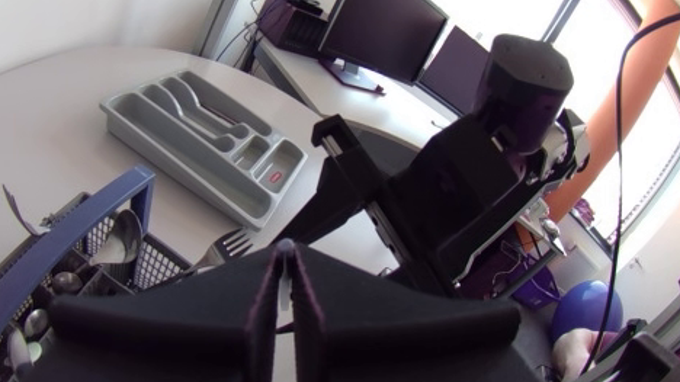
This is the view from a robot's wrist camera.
[request] In this image, is the grey organizer at 204,124 over 1000 mm away from the camera? (Y/N)
[reply] N.
[request] In this image, is the surface at 347,167 over 400 mm away from the camera? (Y/N)
[reply] N.
[request] In this image, is the surface at 177,188 over 200 mm away from the camera? (Y/N)
[reply] Y.
[request] In this image, is the surface at 407,10 over 3000 mm away from the camera? (Y/N)
[reply] N.
